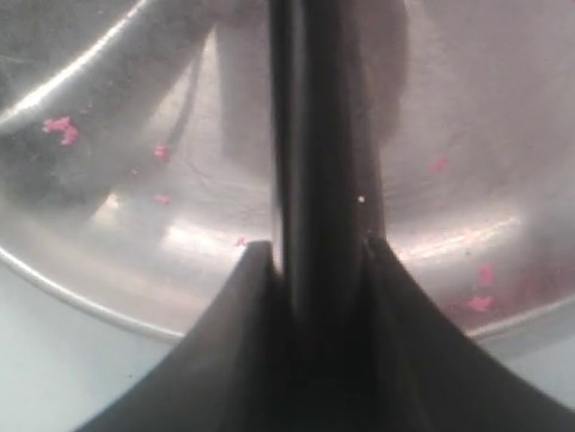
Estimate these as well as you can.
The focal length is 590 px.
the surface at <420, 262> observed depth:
13.6 centimeters
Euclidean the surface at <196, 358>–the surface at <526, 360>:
8.8 centimeters
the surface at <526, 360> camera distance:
14.2 centimeters
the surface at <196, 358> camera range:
8.9 centimeters
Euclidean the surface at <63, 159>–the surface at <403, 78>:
8.9 centimeters
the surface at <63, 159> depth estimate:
15.4 centimeters
